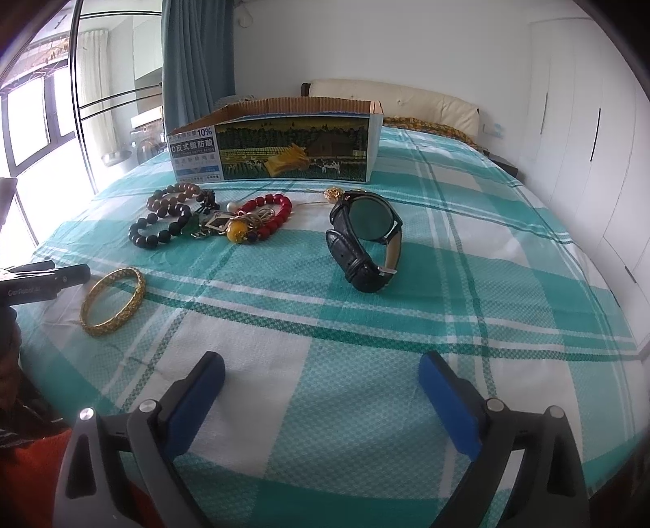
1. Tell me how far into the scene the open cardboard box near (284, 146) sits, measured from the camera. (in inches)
That's 10.0 inches.
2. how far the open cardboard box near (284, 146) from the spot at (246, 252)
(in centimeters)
Estimated: 15.3 centimeters.
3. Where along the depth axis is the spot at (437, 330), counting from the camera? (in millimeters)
That's 126 millimeters.
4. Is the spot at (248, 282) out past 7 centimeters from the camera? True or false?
True.
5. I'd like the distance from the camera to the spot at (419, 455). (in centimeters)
Maybe 7.9 centimeters.
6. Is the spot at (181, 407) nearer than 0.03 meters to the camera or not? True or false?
False.
